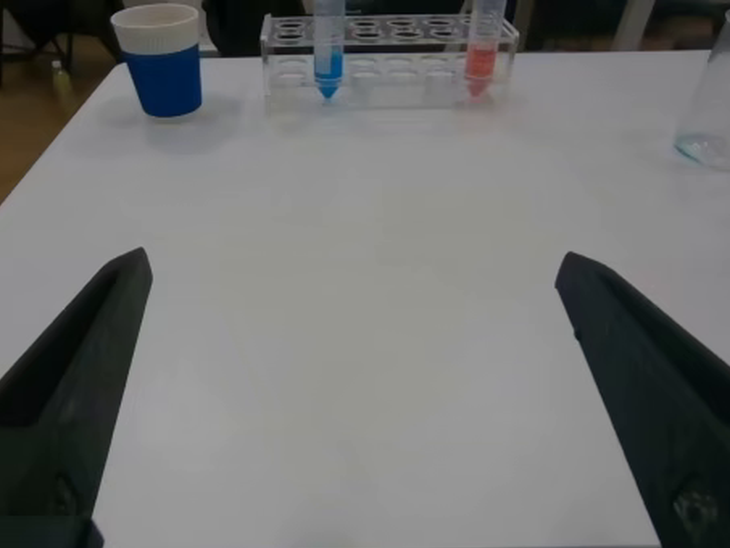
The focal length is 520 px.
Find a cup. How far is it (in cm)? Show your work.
Location: (155, 29)
Endpoints: (125, 61), (198, 59)
Span in pixels = sqrt((198 - 125)**2 + (61 - 59)**2) = 73 px
Physical span ~ 6.4 cm
Depth = focal length * physical span / span in pixels = 520 * 6.4 / 73 = 45.6 cm
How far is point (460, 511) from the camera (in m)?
0.222
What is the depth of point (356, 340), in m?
0.295
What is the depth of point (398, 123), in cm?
49.5
